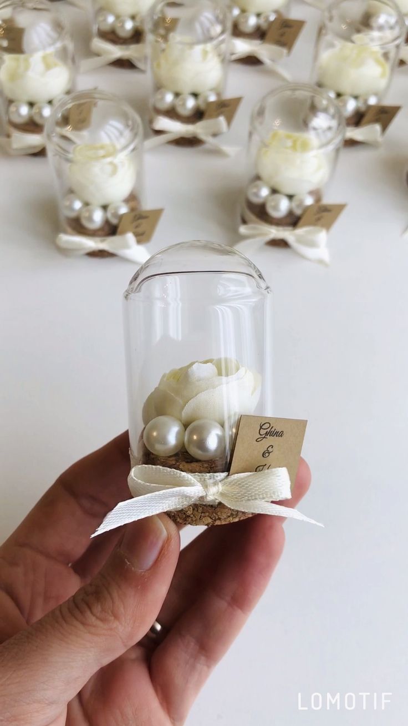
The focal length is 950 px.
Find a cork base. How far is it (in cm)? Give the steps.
Pixel: (194, 509)
Endpoints: (141, 437), (226, 523)
Apparent size = √((226 - 141)² + (523 - 437)²) = 121 px
True size ≈ 3.3 cm
Depth = focal length × true size / apparent size = 950 × 3.3 / 121 = 25.9 cm
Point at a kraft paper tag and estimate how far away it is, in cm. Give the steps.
Pixel: (268, 444)
Endpoints: (233, 452), (304, 437)
Apparent size = √((304 - 233)² + (452 - 437)²) = 73 px
True size ≈ 2.0 cm
Depth = focal length × true size / apparent size = 950 × 2.0 / 73 = 26.0 cm
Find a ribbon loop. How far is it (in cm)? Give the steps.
Pixel: (200, 490)
Endpoints: (107, 514), (290, 490)
Apparent size = √((290 - 107)² + (514 - 490)²) = 185 px
True size ≈ 5.0 cm
Depth = focal length × true size / apparent size = 950 × 5.0 / 185 = 25.7 cm
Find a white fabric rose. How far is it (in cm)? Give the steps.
Pixel: (204, 393)
Endpoints: (145, 403), (259, 382)
Apparent size = √((259 - 145)² + (403 - 382)²) = 116 px
True size ≈ 3.2 cm
Depth = focal length × true size / apparent size = 950 × 3.2 / 116 = 26.2 cm
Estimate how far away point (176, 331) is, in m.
0.293
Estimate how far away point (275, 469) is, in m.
0.264
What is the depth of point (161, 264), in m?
0.306
